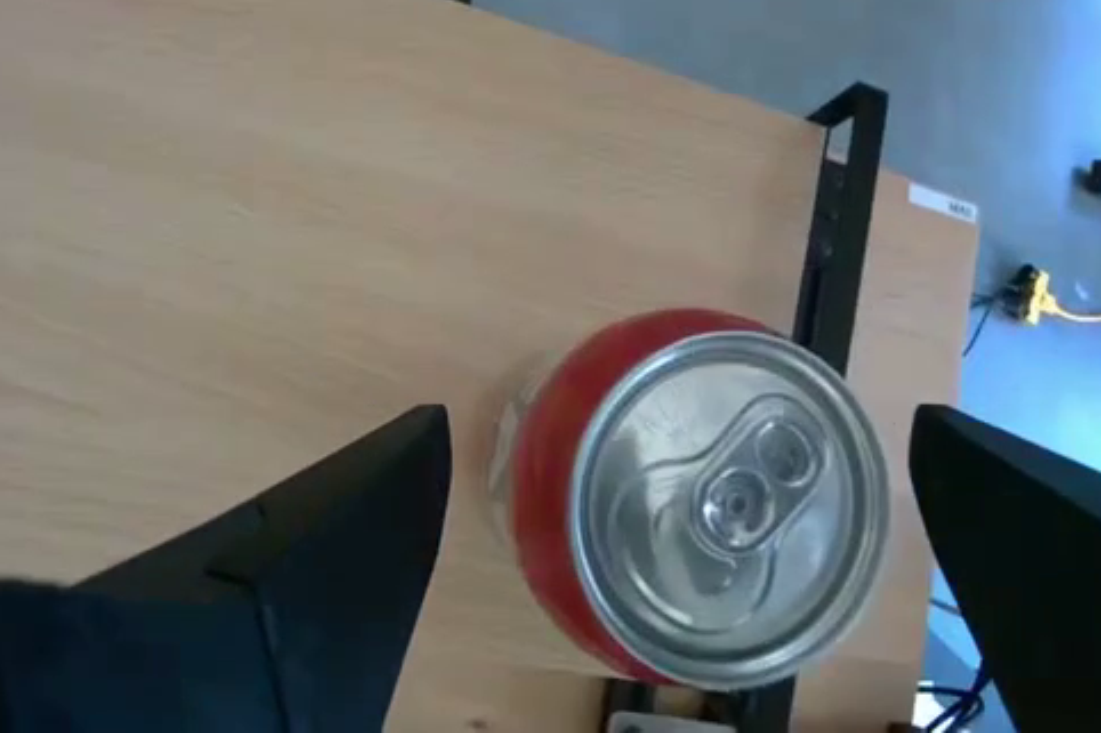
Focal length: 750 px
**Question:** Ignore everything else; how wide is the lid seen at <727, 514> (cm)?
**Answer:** Approximately 5.1cm

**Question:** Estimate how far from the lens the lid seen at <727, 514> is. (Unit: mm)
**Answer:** Approximately 113mm

